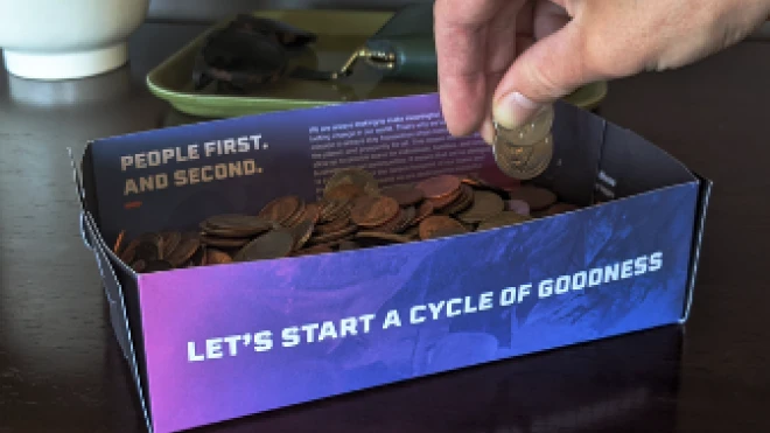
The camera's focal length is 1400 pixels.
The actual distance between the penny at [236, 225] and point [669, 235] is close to 13.2 cm.
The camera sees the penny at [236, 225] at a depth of 43.3 cm.
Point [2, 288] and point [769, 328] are 22.5 cm apart.
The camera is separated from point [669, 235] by 39.1 cm.
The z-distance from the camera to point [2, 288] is 41.8 cm.
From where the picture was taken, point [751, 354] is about 39.3 cm away.
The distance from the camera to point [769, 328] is 40.3 cm.
